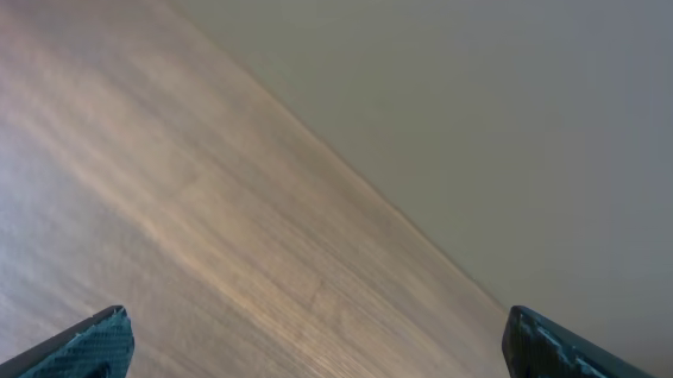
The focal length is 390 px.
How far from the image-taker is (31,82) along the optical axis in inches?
12.00

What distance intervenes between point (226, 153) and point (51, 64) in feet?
0.587

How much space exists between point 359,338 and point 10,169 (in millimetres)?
323

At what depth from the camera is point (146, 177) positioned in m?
0.327

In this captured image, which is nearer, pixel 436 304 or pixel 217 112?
pixel 217 112

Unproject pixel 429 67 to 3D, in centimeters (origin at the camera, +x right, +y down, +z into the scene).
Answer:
(13.1, -17.2, 55.0)

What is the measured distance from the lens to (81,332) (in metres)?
0.075

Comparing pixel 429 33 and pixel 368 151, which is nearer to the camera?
pixel 429 33

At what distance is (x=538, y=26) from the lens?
0.497m

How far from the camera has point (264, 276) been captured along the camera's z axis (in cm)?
35.1

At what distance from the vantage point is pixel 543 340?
0.081m

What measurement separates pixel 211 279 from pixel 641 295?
693 millimetres

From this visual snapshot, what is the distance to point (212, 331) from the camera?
278 mm

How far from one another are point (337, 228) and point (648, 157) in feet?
1.444

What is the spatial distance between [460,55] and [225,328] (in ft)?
1.498

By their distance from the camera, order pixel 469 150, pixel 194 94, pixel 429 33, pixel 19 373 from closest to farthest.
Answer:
pixel 19 373, pixel 194 94, pixel 429 33, pixel 469 150

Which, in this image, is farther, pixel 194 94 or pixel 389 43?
pixel 389 43

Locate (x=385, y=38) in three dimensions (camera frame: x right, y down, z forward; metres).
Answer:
(0.069, -0.212, 0.545)

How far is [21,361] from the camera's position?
6.4 cm

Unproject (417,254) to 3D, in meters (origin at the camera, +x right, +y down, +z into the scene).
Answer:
(0.127, 0.104, 0.612)

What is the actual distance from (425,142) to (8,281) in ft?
1.722

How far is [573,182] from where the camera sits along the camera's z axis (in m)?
0.580

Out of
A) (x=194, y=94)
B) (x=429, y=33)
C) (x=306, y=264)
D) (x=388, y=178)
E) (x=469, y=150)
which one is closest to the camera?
(x=306, y=264)
